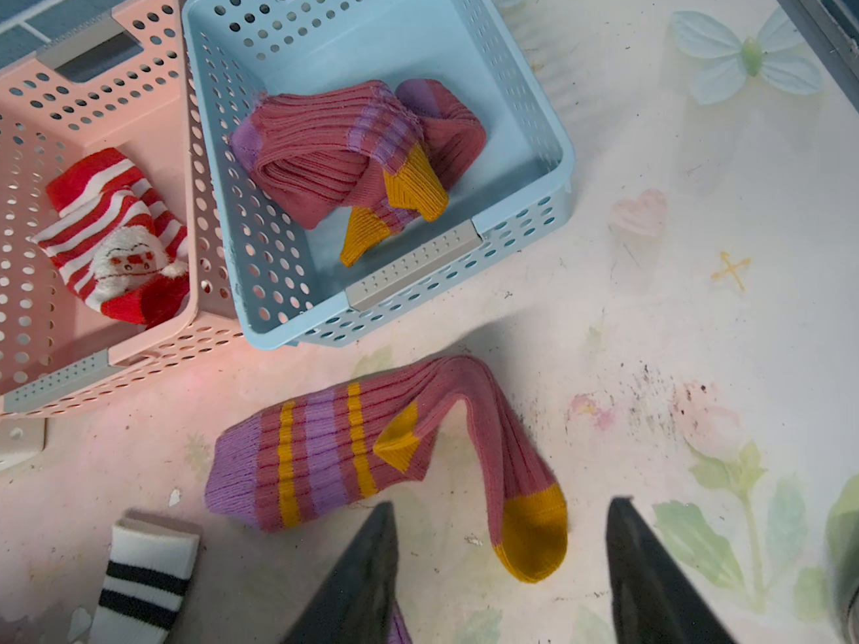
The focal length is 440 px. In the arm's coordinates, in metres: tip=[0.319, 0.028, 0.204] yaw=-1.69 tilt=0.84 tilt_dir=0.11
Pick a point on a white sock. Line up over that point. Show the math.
White sock: at (150, 552)
Going straight down, the gripper lands at: (567, 464)
Error right in the image: about -0.297 m
Error up in the image: about -0.060 m
Image right, in the arm's axes = (cos(yaw), sin(yaw)) = (cos(-1.69), sin(-1.69)) = (-0.119, -0.993)
Image up, in the arm's axes = (-sin(yaw), cos(yaw)) = (0.993, -0.119)
Move = error right * image right + error up * image up = -0.297 * (-0.119, -0.993) + (-0.060) * (0.993, -0.119) = (-0.024, 0.302) m
New position = tip + move = (0.319, 0.028) + (-0.024, 0.302) = (0.295, 0.330) m
Distance to move = sqrt((-0.024)^2 + 0.302^2) = 0.303 m
Lined up to begin with (within 0.02 m)? 0.303 >= 0.02, so no
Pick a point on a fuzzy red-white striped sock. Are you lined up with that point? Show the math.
Fuzzy red-white striped sock: at (111, 244)
Going straight down, the gripper lands at: (567, 464)
Error right in the image: about -0.325 m
Error up in the image: about 0.139 m
Image right, in the arm's axes = (cos(yaw), sin(yaw)) = (cos(-1.69), sin(-1.69)) = (-0.119, -0.993)
Image up, in the arm's axes = (-sin(yaw), cos(yaw)) = (0.993, -0.119)
Move = error right * image right + error up * image up = -0.325 * (-0.119, -0.993) + 0.139 * (0.993, -0.119) = (0.177, 0.306) m
New position = tip + move = (0.319, 0.028) + (0.177, 0.306) = (0.496, 0.334) m
Distance to move = sqrt(0.177^2 + 0.306^2) = 0.354 m
Lined up (within 0.02 m)? 0.354 >= 0.02, so no
